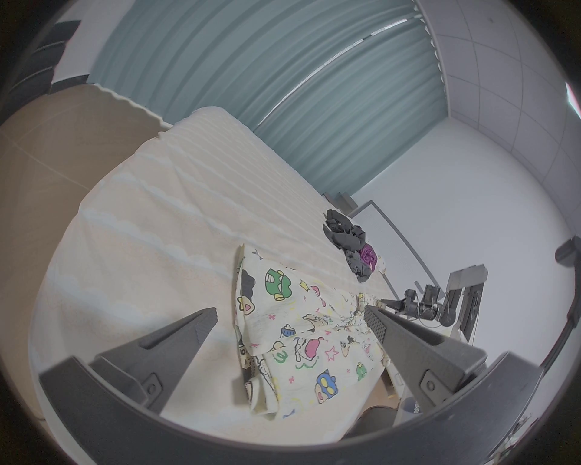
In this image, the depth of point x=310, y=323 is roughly 19 centimeters.
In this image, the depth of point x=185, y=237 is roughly 17 centimeters.
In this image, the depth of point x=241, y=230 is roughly 27 centimeters.
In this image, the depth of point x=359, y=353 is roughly 24 centimeters.
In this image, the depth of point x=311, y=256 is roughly 42 centimeters.
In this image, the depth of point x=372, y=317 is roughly 8 centimeters.
